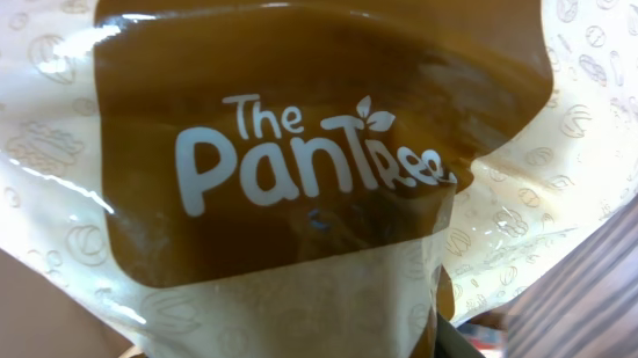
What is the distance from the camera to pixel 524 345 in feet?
0.95

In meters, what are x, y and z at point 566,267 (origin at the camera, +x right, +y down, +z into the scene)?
(0.162, 0.058, 0.245)

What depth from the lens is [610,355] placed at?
10.18 inches

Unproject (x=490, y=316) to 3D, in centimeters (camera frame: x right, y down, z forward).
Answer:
(13.3, 10.7, 29.3)

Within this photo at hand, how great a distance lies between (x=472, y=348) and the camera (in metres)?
0.06

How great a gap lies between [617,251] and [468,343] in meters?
0.22

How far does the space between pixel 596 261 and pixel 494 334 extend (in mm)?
97

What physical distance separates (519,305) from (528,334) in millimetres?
27

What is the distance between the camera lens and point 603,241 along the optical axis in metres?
0.23

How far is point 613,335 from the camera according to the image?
9.89 inches

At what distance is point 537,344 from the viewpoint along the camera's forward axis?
28.4cm

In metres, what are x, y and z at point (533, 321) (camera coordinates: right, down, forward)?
(0.157, 0.105, 0.277)

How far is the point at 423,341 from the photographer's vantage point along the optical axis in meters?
0.07

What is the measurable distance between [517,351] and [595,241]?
12.0cm

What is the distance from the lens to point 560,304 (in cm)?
25.9

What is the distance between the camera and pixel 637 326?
0.24 metres
